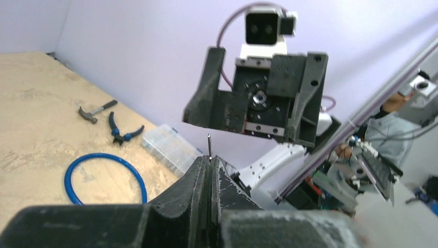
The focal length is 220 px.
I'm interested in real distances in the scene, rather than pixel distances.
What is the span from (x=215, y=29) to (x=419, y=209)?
9.084ft

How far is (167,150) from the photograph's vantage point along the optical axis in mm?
702

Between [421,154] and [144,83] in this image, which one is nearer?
[144,83]

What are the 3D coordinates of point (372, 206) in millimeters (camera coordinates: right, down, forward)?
(1772, 946, 2598)

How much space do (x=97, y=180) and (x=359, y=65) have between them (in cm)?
81.2

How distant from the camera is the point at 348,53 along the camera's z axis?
0.687 metres

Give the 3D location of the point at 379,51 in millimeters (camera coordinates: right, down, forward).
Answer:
(479, -228, 672)

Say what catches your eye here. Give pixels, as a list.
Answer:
- key (209, 144)

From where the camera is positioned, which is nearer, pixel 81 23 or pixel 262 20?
pixel 262 20

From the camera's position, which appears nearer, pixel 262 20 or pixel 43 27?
pixel 262 20

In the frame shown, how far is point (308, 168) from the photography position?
0.834 metres

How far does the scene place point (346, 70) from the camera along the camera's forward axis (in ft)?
2.316

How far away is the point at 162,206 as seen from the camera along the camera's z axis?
0.070 m

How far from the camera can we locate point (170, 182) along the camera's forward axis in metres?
0.652

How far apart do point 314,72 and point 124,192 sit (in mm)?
501

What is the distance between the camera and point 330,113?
76.2cm

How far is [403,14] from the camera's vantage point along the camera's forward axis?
63.0 centimetres

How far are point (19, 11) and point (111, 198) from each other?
60.9 cm
